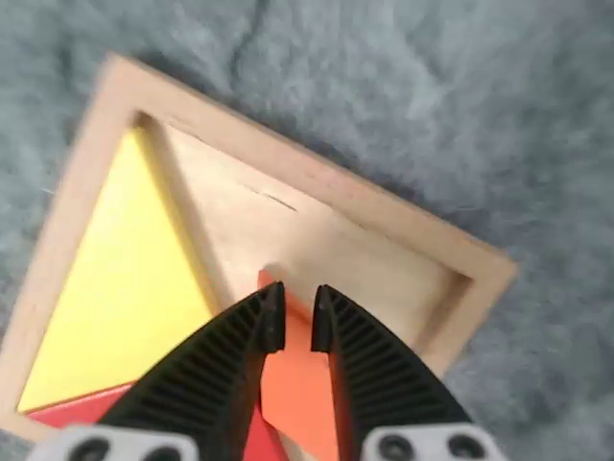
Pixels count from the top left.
The distance from the camera to the spot at (306, 414) is 5.6 in.
Comparing the spot at (379, 207) and the spot at (363, 409), the smaller distance from the camera belongs to the spot at (363, 409).
The range from the camera to the spot at (545, 233) is 5.3 in.
The spot at (146, 322) has a depth from the camera of 5.2 in.
